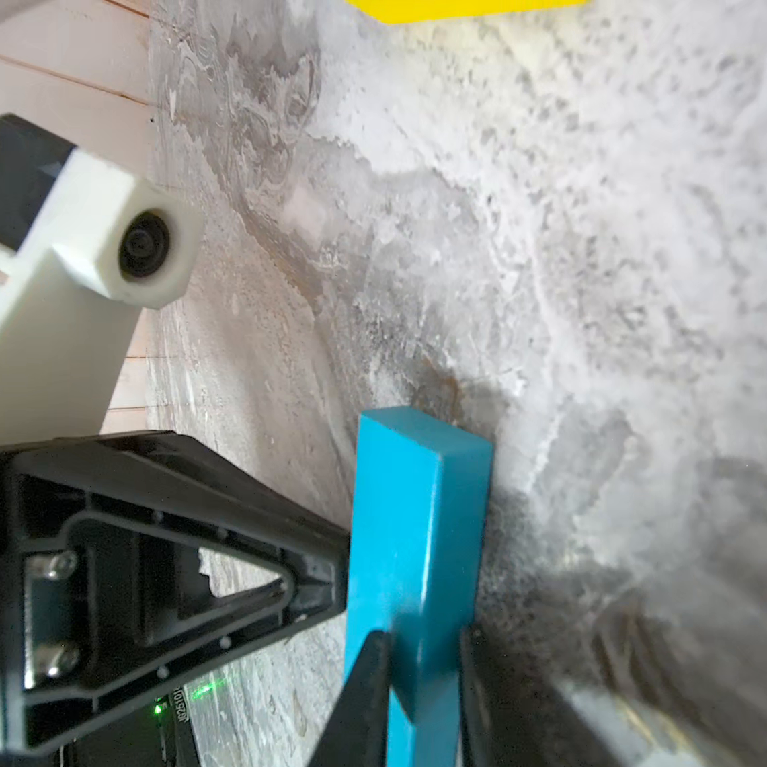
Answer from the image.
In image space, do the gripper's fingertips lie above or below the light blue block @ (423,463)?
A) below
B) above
A
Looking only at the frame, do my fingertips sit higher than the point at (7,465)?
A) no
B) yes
A
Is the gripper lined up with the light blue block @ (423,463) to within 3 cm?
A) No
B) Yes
A
